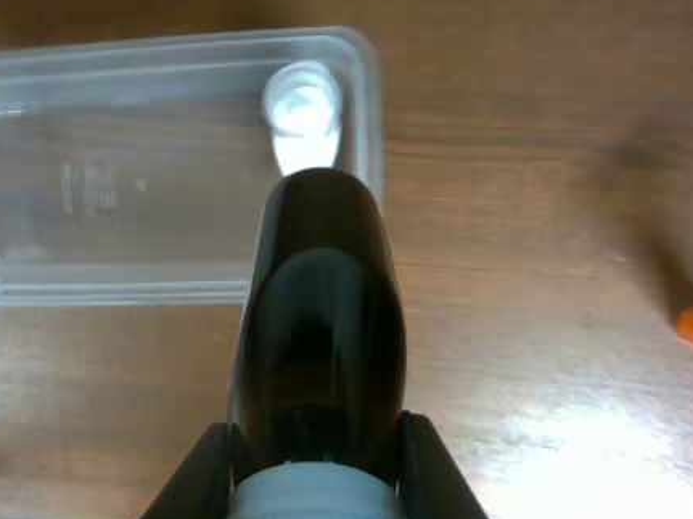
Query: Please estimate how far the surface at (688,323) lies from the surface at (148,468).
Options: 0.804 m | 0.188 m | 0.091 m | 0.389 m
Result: 0.389 m
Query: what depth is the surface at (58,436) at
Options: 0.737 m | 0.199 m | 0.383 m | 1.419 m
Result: 0.383 m
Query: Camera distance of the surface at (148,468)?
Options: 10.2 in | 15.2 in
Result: 15.2 in
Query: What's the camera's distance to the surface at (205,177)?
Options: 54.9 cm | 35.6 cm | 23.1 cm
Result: 35.6 cm
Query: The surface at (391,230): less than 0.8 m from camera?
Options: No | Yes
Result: Yes
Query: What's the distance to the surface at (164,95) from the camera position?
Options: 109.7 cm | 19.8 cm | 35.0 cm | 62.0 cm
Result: 35.0 cm
